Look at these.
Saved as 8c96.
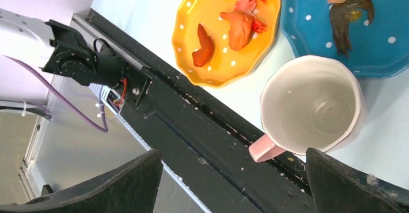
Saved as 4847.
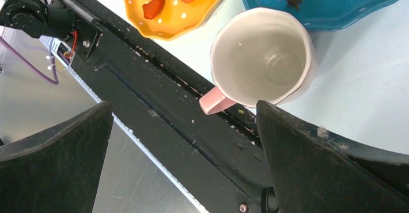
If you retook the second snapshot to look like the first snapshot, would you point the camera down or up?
Up
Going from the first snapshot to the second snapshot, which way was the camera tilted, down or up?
Down
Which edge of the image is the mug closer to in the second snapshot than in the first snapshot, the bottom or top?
Top
